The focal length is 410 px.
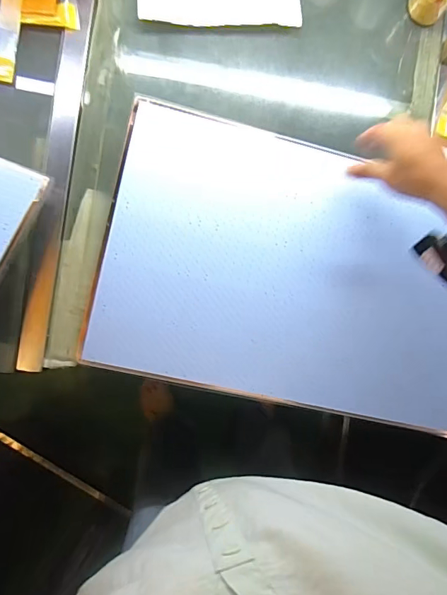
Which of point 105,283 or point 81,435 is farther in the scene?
point 81,435

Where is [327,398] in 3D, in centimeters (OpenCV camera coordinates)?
(13.8, 13.5, 54.2)

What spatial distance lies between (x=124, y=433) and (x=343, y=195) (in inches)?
37.19

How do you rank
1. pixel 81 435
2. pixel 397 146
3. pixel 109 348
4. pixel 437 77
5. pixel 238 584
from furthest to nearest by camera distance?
pixel 81 435 > pixel 437 77 > pixel 109 348 > pixel 397 146 > pixel 238 584

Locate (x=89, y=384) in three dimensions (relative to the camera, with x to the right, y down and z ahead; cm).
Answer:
(-38.3, 25.2, 119.7)

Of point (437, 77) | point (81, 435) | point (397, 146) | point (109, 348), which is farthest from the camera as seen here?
point (81, 435)

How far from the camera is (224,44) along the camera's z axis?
56.0cm

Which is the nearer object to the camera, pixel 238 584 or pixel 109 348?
pixel 238 584

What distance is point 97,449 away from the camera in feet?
3.85

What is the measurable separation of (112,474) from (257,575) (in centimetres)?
102.6

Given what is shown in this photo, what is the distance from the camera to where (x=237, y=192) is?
0.56 meters

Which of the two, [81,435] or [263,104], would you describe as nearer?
[263,104]

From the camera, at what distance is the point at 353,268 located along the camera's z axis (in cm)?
55.8

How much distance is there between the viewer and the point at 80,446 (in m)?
1.16

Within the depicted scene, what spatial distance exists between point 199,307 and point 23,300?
0.22 m

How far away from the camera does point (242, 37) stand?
56.2 cm

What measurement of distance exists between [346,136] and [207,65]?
0.21 metres

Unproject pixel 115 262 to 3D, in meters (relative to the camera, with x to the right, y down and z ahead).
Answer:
(-0.137, -0.044, 0.537)

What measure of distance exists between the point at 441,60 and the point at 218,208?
38.5cm

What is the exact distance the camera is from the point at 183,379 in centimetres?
53.9

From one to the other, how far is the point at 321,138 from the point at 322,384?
338mm

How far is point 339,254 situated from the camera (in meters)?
0.56

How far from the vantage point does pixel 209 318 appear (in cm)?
54.9
